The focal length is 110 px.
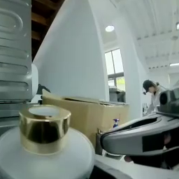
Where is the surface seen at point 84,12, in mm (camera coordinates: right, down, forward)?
(15, -1003, 1315)

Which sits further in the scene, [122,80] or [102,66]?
[122,80]

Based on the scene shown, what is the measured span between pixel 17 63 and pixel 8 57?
55 mm

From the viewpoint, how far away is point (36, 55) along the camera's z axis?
1820 mm

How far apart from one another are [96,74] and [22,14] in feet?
2.918

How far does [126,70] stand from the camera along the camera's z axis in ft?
6.124

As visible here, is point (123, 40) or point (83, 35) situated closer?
point (83, 35)

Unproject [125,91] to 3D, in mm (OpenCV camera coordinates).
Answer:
(584, 21, 1856)

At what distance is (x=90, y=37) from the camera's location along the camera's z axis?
1.267m

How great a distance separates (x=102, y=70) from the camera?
1.181 metres

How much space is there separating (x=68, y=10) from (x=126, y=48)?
108.8cm

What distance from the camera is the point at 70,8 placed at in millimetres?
1429

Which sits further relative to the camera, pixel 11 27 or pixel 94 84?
pixel 94 84

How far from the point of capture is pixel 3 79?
371 mm

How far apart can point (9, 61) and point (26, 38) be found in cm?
19.5

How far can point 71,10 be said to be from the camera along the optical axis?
1422 mm

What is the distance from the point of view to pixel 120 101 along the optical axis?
6.553 feet
